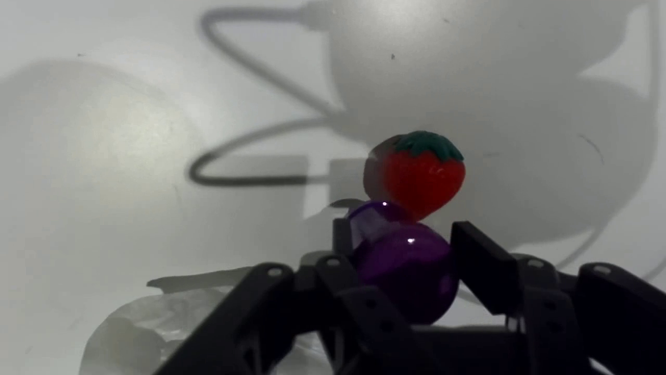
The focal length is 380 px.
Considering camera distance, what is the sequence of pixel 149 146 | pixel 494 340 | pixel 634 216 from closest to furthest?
pixel 494 340 < pixel 149 146 < pixel 634 216

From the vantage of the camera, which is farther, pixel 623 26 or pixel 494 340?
pixel 623 26

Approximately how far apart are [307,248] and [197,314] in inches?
2.91

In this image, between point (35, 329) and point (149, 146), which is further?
point (35, 329)

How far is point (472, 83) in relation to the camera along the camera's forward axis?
228mm

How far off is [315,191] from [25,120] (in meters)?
0.16

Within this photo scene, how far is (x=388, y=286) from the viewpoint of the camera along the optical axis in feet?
0.47

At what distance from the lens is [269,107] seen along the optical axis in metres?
0.22

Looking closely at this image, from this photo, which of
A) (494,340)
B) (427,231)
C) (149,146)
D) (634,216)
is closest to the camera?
(494,340)

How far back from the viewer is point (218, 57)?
8.09 inches

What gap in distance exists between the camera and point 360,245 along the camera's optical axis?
0.15 meters

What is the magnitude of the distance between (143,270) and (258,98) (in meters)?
0.13

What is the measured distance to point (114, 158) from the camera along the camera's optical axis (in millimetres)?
213

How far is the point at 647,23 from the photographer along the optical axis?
0.755 feet

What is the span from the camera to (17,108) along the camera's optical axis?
20.0 cm

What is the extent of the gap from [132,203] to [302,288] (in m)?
0.15

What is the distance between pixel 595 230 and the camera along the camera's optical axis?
0.27 metres

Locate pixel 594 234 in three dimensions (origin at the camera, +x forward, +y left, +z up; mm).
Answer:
(273, -186, -32)

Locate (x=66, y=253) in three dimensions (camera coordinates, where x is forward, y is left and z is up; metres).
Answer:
(0.224, 0.157, -0.038)

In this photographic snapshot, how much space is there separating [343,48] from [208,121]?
86mm

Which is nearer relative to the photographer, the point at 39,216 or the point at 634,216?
the point at 39,216

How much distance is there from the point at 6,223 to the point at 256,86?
0.16m

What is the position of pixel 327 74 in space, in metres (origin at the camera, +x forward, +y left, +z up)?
(0.215, 0.004, 0.065)
